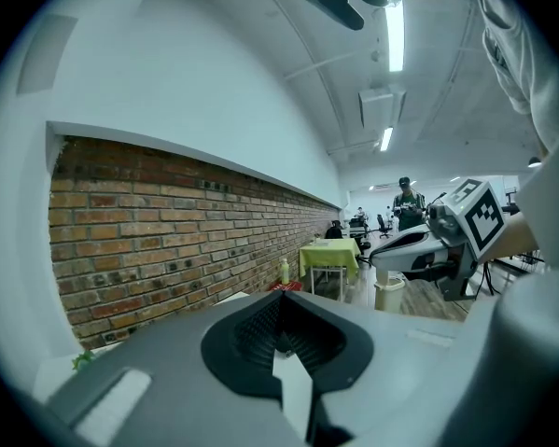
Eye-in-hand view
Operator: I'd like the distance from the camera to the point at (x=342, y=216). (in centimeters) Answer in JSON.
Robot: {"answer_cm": 419.0}
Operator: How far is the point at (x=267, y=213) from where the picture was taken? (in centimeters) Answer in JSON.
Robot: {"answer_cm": 116.6}
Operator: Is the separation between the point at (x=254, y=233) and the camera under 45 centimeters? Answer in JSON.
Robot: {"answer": false}
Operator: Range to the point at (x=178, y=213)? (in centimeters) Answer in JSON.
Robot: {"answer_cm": 57.5}
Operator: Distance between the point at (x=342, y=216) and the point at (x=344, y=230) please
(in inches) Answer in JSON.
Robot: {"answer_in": 66.7}
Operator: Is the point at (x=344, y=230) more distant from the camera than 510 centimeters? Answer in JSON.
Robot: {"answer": false}
